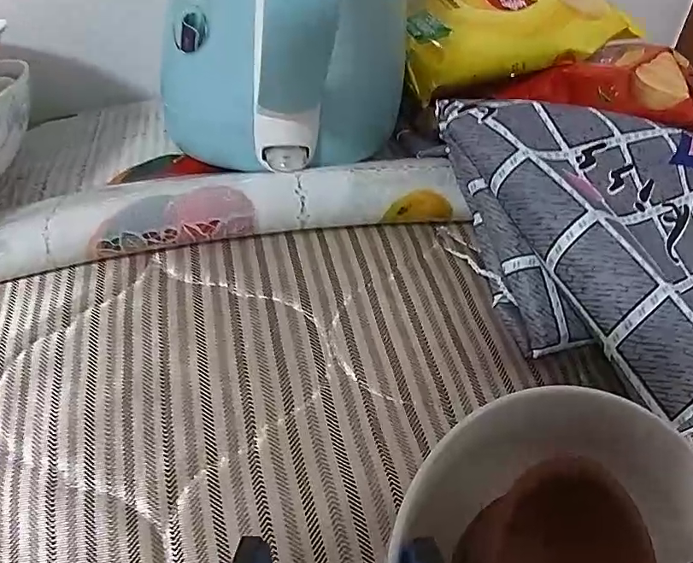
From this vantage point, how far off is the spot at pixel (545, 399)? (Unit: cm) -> 14.3 cm.
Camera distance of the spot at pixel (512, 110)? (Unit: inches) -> 10.1 in.
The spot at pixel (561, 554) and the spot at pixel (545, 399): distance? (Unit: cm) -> 4.6 cm.
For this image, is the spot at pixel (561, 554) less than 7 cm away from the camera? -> No.
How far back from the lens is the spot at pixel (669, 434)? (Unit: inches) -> 5.4 in.
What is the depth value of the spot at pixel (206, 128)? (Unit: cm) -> 28.2 cm.
